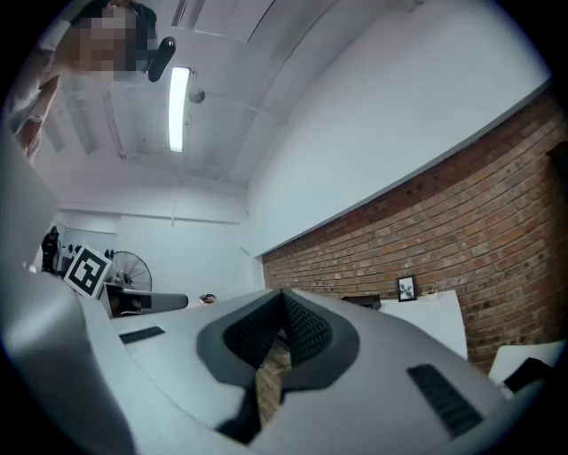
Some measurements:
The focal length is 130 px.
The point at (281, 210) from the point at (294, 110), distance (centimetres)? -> about 143.7 cm
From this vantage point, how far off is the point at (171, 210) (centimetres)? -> about 196.8 cm
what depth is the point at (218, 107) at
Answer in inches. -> about 54.5 in
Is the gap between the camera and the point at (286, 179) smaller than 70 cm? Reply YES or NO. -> NO
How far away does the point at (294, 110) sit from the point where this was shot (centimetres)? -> about 154.3 cm
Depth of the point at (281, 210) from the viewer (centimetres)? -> about 164.3 cm
